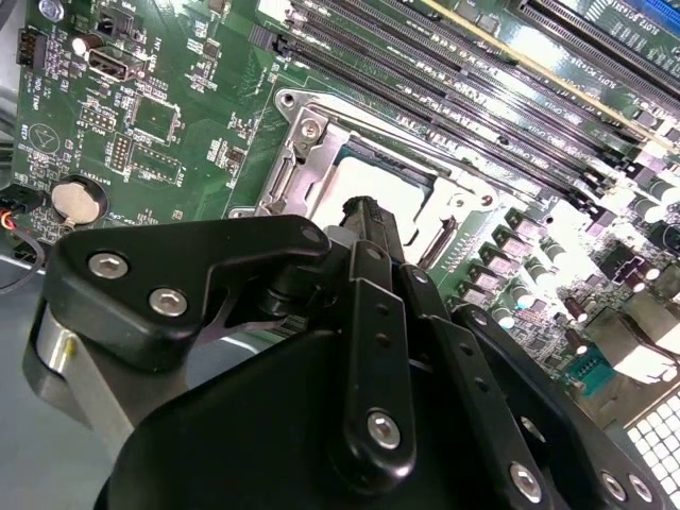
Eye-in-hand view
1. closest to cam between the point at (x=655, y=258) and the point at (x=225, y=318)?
point at (x=225, y=318)
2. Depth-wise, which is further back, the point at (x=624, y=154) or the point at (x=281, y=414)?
point at (x=624, y=154)
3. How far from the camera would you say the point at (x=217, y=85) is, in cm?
16.2
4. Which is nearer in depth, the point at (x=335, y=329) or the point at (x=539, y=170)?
point at (x=335, y=329)
